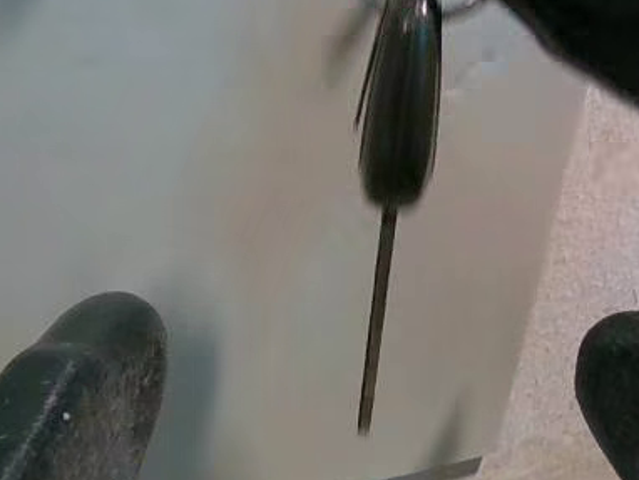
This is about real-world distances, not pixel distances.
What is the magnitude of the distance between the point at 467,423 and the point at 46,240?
0.14 m

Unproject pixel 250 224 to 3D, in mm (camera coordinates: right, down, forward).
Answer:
(-15, -3, 151)

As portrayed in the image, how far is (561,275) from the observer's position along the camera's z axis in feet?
0.69

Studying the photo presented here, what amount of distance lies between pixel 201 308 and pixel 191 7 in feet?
0.21

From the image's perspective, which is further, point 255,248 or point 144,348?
point 255,248

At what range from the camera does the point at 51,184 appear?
128 millimetres

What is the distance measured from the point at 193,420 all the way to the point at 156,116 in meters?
0.07

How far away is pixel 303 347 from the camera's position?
0.17 metres

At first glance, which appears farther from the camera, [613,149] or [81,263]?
[613,149]

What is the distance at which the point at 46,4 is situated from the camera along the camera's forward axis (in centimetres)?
12.0

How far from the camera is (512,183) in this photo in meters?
0.18

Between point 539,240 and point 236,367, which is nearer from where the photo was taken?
point 236,367

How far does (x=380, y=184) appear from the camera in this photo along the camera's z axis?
4.83 inches

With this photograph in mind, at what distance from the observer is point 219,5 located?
0.438ft

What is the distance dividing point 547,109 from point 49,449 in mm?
158

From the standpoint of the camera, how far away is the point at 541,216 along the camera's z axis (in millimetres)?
196

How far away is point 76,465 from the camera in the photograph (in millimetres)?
67

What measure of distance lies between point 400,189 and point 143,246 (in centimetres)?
5.5

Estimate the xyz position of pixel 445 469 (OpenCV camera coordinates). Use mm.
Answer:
(41, 73, 213)

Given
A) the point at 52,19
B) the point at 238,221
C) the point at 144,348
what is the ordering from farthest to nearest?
the point at 238,221 → the point at 52,19 → the point at 144,348

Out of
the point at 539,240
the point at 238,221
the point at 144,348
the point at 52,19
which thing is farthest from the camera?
the point at 539,240

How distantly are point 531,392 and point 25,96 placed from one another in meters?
0.17

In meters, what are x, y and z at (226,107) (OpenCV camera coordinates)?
(-0.019, -0.027, 0.140)
